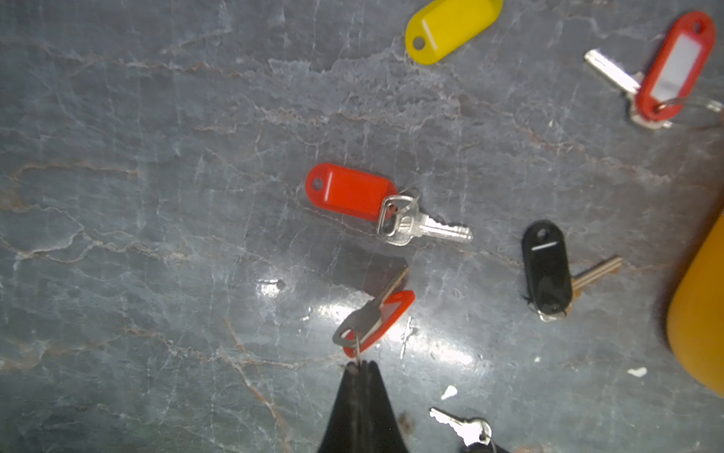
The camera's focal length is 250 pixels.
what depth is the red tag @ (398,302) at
5.6 inches
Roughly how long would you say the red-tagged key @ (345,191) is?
1.6 inches
